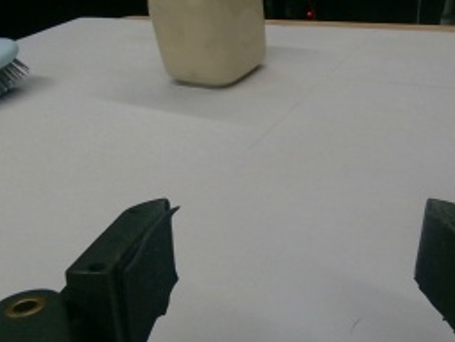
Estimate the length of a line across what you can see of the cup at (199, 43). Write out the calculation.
Physical size ≈ 9.6 cm
Opposite edges: (158, 43), (266, 43)
Size in the image = 266 − 158 = 108 px
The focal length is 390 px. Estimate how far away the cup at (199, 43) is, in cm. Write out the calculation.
Depth = focal length × physical size ÷ size in the image = 390 × 9.6 ÷ 108 = 34.7 cm
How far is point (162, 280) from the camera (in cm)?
8.7
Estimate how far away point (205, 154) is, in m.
0.26
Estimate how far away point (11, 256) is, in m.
0.20
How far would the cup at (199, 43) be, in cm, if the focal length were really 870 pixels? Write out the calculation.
Depth = focal length × physical size ÷ size in the image = 870 × 9.6 ÷ 108 = 77.3 cm
